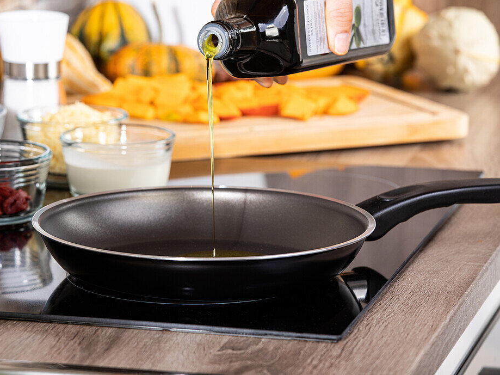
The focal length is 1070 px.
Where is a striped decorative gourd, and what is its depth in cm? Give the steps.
Position in the image: (156, 61)
Opposite edges: (106, 62), (204, 61)
Span in pixels = sqrt((204 - 106)^2 + (62 - 61)^2) = 98 px
True span: about 12.2 cm
Depth = focal length * true span / span in pixels = 1070 * 12.2 / 98 = 133.2 cm
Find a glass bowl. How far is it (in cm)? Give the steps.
Position in the image: (116, 158)
Opposite edges: (65, 160), (171, 152)
Span in pixels = sqrt((171 - 65)^2 + (160 - 152)^2) = 106 px
True span: about 9.2 cm
Depth = focal length * true span / span in pixels = 1070 * 9.2 / 106 = 92.9 cm
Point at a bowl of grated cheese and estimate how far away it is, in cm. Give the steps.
Position in the image: (63, 122)
Opposite edges: (25, 139), (125, 111)
Span in pixels = sqrt((125 - 25)^2 + (139 - 111)^2) = 104 px
True span: about 9.5 cm
Depth = focal length * true span / span in pixels = 1070 * 9.5 / 104 = 97.7 cm
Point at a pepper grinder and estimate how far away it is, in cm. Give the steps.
Position in the image: (30, 62)
Opposite edges: (20, 139), (37, 11)
Span in pixels = sqrt((37 - 20)^2 + (139 - 11)^2) = 129 px
True span: about 12.4 cm
Depth = focal length * true span / span in pixels = 1070 * 12.4 / 129 = 102.9 cm
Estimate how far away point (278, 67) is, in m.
0.844
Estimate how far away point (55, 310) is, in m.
0.695
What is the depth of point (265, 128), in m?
1.128
